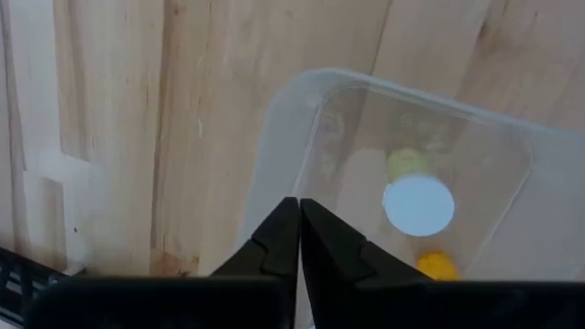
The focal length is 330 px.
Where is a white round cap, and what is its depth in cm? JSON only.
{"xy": [417, 197], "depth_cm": 13.9}
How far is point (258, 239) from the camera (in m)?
0.075
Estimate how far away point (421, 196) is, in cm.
13.8
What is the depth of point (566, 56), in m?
0.163
